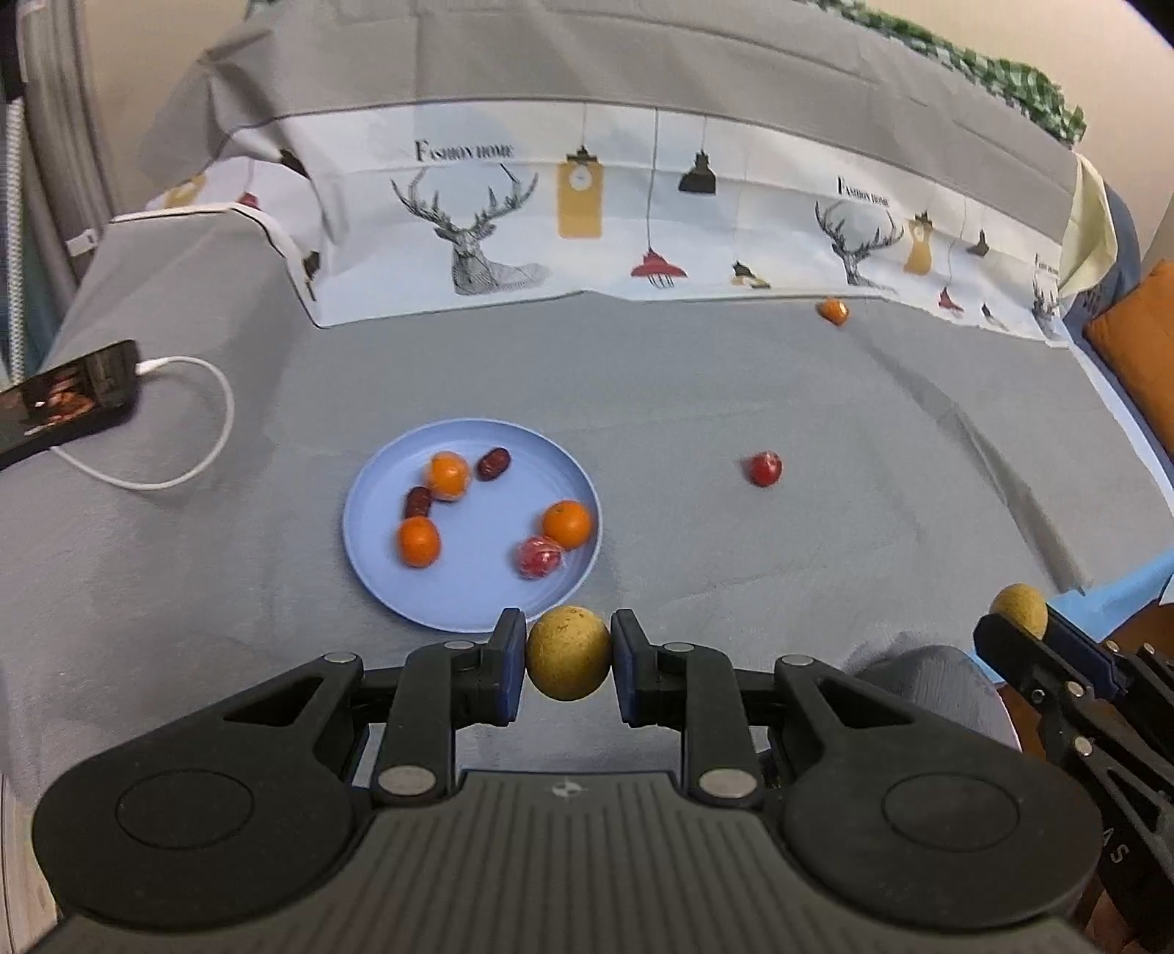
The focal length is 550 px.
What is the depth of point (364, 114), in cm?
51.3
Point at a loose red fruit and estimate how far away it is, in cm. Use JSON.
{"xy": [765, 468], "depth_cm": 48.2}
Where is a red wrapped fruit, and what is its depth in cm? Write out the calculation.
Position in the image: (541, 556)
Edge pixels: (515, 557), (562, 557)
Apparent span = 562 - 515 = 47 px
True span ~ 3.5 cm
Distance from the camera = focal length * true span / apparent span = 550 * 3.5 / 47 = 41.0 cm
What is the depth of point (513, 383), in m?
0.54
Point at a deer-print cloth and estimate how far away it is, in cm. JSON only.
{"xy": [558, 221], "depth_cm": 66.9}
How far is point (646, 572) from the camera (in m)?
0.42
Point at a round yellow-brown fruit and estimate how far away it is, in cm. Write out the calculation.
Position in the image: (569, 646)
Edge pixels: (569, 605), (569, 701)
Apparent span = 701 - 605 = 96 px
True span ~ 2.4 cm
Distance from the camera = focal length * true span / apparent span = 550 * 2.4 / 96 = 13.8 cm
